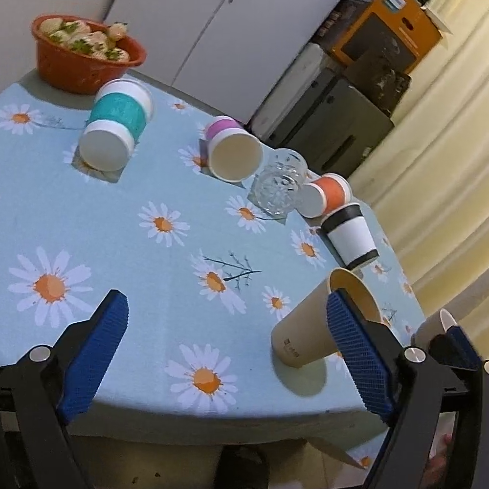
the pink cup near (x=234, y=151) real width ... 95 millimetres
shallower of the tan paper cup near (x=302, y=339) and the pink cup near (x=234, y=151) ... the tan paper cup
